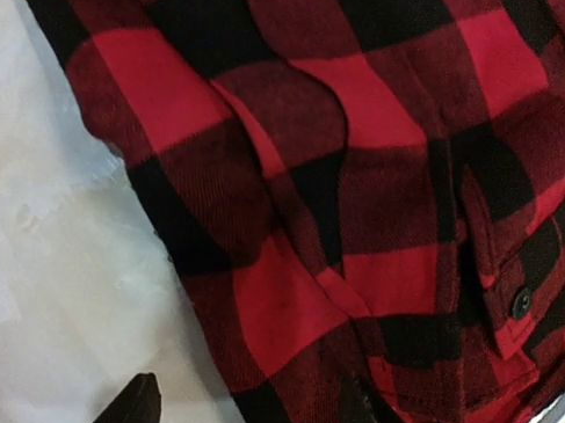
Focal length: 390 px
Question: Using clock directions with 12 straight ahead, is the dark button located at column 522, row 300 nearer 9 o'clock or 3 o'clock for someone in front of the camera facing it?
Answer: 9 o'clock

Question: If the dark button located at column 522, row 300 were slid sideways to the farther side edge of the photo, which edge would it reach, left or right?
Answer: left

